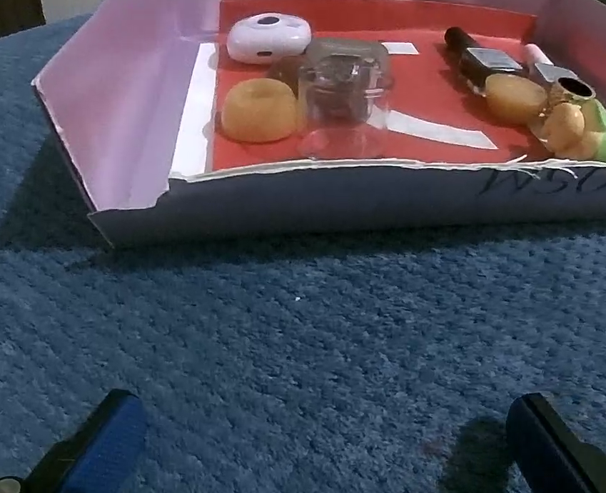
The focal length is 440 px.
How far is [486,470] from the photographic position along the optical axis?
0.100 metres

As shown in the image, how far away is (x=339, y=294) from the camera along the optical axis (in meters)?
0.140

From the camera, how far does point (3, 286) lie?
13.8 centimetres

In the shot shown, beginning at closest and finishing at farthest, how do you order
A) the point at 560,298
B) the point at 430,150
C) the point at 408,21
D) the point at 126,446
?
the point at 126,446 → the point at 560,298 → the point at 430,150 → the point at 408,21

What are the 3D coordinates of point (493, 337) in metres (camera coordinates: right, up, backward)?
(0.061, -0.029, -0.129)

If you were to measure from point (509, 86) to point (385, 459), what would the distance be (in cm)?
20.8

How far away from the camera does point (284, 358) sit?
12.4cm

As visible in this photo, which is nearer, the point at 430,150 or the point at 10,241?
the point at 10,241

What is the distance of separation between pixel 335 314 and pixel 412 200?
0.044m

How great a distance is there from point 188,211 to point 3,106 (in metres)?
0.219

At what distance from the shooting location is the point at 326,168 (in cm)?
12.0

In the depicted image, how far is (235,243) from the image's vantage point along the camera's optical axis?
0.154 m

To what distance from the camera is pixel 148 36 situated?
0.223 metres

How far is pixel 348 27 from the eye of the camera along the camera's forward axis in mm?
294

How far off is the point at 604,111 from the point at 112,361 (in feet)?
0.752

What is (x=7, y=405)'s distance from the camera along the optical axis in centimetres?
10.7

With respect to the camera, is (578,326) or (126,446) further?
(578,326)

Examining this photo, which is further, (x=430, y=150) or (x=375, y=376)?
(x=430, y=150)

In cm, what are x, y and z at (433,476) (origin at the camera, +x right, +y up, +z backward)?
(3.4, -5.9, -10.0)

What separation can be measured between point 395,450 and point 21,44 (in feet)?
1.478

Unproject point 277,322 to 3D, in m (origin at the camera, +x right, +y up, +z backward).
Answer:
(-0.008, -0.023, -0.132)

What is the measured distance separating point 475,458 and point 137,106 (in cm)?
20.3

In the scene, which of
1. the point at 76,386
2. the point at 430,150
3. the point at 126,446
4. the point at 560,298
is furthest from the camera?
the point at 430,150
